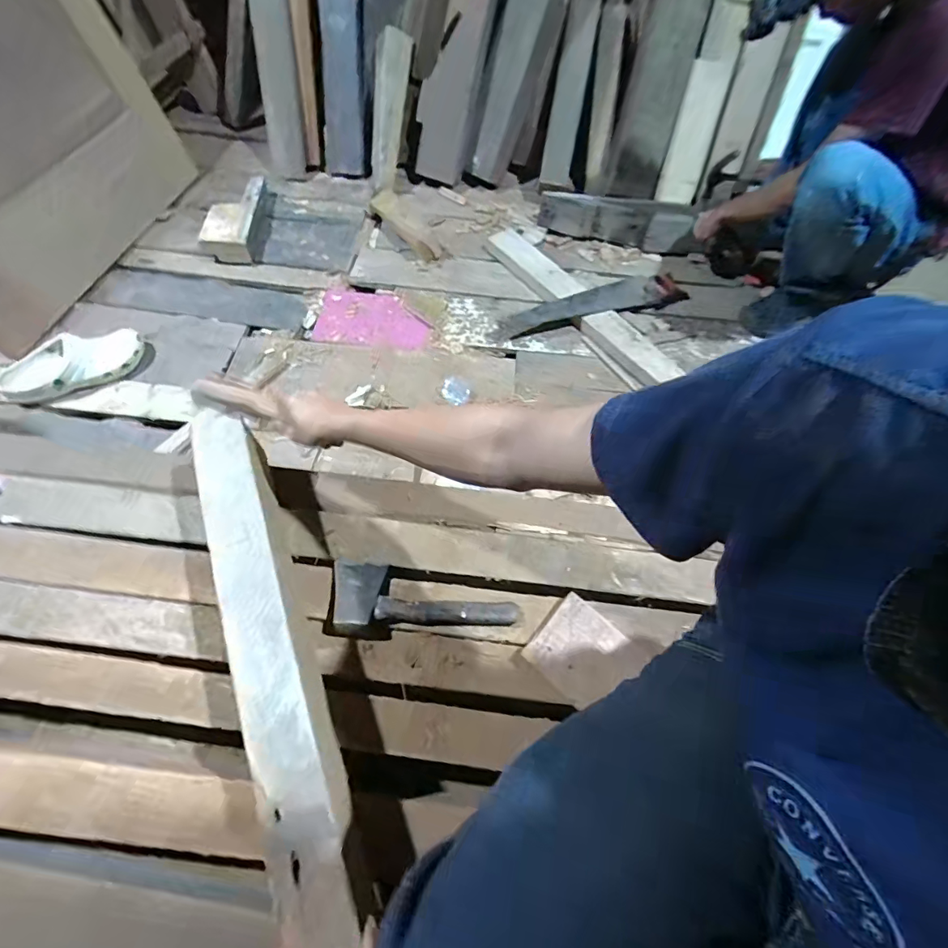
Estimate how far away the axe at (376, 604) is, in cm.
68.1
